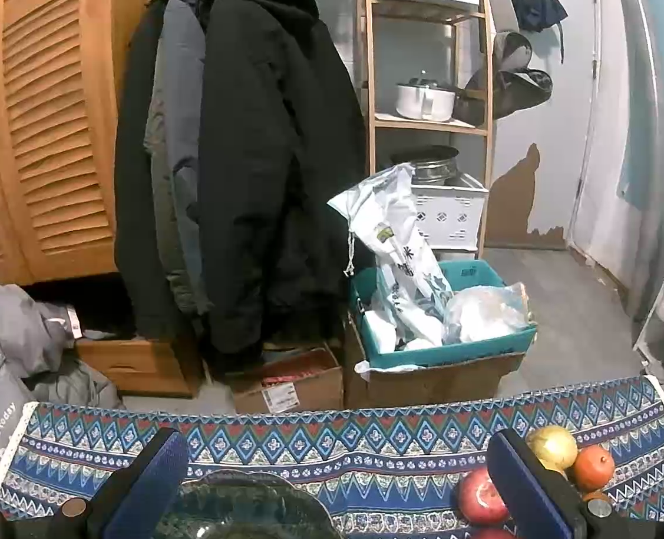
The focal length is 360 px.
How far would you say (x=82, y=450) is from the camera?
393mm

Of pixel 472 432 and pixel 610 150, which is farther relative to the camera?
pixel 610 150

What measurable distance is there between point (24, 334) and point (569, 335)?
1.711 metres

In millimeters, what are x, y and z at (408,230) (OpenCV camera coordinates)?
(156, -83, 733)

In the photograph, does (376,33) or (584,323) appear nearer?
(376,33)

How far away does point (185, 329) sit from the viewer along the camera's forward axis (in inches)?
27.70

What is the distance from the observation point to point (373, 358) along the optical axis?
61.9cm

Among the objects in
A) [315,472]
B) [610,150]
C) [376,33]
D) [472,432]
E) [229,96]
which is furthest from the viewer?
[610,150]

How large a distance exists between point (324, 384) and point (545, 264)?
1.417 metres

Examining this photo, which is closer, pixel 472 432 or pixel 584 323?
pixel 472 432

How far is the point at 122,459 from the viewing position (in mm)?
389

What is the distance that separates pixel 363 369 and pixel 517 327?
32.1 cm

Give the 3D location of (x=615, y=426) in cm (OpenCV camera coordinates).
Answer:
(45.3, 22.7, 40.1)

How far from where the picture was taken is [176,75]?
51.5 centimetres

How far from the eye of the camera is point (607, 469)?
309 millimetres

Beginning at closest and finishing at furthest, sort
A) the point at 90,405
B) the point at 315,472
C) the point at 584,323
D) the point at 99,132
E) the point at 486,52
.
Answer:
the point at 315,472 → the point at 99,132 → the point at 486,52 → the point at 90,405 → the point at 584,323

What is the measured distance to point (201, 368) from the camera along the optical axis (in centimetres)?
95.6

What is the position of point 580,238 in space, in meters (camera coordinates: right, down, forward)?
(1.376, -0.230, 1.679)

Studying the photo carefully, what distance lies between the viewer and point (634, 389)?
43.2 cm

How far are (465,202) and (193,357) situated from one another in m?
0.810

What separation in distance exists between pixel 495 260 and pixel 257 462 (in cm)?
157.1

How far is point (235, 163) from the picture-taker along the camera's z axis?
0.547 meters

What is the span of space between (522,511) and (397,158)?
0.959 meters
